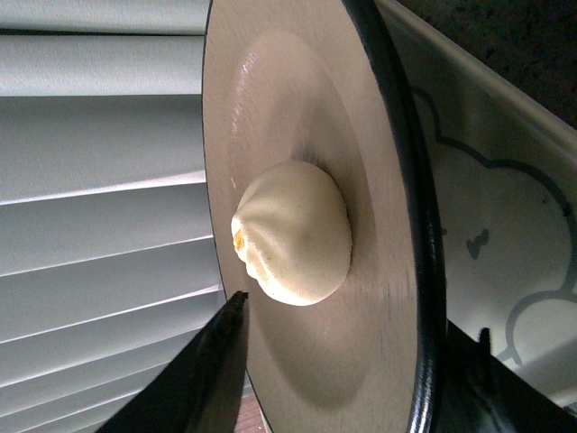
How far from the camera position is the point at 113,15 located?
0.808 ft

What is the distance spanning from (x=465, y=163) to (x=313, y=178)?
50 millimetres

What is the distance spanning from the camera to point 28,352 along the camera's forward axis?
1.873 ft

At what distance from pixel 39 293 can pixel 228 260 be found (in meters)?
0.40

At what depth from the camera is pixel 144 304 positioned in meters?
0.56

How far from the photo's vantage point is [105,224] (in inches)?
16.89

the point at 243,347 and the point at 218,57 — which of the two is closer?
the point at 243,347

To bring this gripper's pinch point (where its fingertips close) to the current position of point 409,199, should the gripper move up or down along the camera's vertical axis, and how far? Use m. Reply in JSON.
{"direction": "up", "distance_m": 0.026}

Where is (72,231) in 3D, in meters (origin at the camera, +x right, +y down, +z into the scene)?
(-0.252, 0.012, 0.415)

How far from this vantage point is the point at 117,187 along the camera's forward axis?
355 mm

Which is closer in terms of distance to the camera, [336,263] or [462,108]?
[462,108]

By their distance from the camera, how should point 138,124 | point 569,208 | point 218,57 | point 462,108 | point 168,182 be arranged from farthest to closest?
point 168,182
point 138,124
point 218,57
point 462,108
point 569,208

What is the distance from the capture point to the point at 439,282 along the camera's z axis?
0.06 m

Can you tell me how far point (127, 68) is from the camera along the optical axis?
274mm

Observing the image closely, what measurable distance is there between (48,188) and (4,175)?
3.4 centimetres

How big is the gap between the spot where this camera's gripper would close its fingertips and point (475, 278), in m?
0.05

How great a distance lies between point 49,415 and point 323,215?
3.140ft

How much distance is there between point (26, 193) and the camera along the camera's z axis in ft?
1.06

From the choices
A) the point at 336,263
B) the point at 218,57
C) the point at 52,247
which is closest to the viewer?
the point at 336,263

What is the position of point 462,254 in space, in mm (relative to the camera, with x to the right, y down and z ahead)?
(56, 11, 114)

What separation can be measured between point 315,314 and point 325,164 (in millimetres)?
75

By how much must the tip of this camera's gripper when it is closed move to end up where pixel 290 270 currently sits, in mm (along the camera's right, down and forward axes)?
(-7, -5, 24)

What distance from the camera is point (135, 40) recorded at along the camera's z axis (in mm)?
267

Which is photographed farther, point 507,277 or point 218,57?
point 218,57

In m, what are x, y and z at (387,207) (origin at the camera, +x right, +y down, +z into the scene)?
(0.022, -0.003, 0.081)

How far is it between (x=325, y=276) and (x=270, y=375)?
0.11 m

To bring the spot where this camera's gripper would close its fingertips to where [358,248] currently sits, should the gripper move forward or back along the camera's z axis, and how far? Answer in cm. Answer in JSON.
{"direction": "forward", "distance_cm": 2.6}
